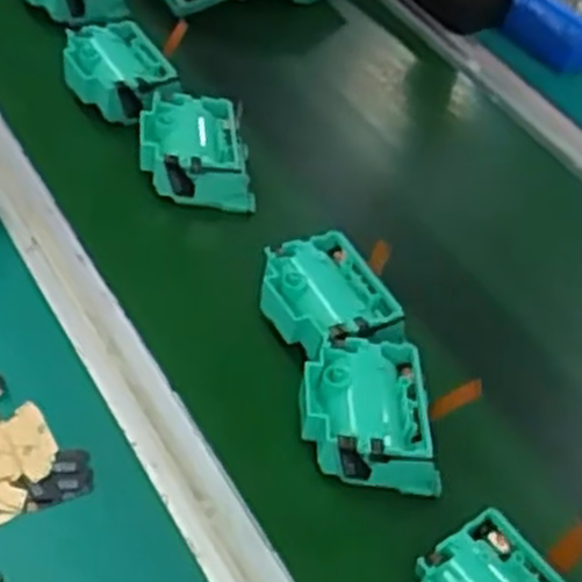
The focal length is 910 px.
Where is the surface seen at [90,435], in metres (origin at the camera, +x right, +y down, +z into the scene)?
(-0.103, 0.074, 0.460)

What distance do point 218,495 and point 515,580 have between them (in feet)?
0.48

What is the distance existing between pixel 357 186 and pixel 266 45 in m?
0.17

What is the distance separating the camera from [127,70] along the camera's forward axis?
669 millimetres

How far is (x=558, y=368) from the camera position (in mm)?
599

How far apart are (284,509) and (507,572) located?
0.12 m

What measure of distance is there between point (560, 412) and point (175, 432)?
248mm

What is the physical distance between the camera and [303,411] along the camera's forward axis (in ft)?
1.58

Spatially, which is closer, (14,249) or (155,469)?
(155,469)

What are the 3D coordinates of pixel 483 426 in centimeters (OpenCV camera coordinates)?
(11.4, 8.0, 53.9)

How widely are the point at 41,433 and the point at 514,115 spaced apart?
1.765 ft

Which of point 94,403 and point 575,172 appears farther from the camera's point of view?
point 575,172

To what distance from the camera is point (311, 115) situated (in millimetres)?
727

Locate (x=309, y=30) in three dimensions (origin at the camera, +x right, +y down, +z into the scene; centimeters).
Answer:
(1.6, -23.3, 83.2)

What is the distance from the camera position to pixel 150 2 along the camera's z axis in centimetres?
80.3

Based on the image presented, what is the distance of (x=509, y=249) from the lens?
2.282 ft

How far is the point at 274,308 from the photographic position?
53.0 centimetres

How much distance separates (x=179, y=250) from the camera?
24.55 inches

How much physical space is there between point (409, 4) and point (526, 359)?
1.516 feet

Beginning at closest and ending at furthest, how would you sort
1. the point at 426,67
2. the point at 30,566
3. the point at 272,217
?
the point at 30,566 < the point at 272,217 < the point at 426,67

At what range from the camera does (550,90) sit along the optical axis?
2.891 feet

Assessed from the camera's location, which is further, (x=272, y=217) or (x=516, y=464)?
(x=272, y=217)

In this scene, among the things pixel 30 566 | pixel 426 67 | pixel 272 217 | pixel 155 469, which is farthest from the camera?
pixel 426 67
